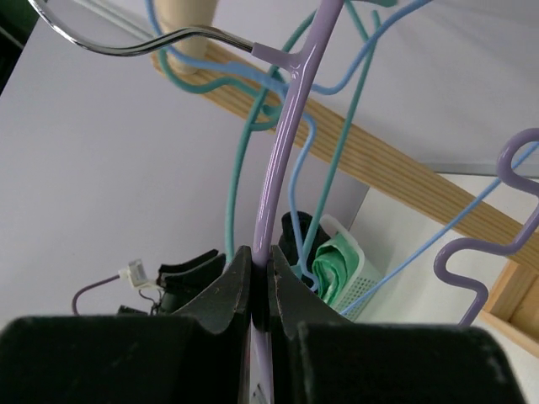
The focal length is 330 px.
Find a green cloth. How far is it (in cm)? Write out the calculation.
Position in the image: (335, 263)
Endpoints: (316, 257), (349, 279)
Size in pixels = √((349 − 316)² + (279 − 257)²) = 40 px
True size ≈ 8.1 cm
Distance from the camera = focal length × true size / size in pixels = 330 × 8.1 / 40 = 66.8 cm
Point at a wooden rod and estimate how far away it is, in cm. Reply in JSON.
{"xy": [376, 164], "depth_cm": 34.9}
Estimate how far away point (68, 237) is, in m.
0.821
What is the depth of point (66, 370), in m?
0.030
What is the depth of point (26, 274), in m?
0.806
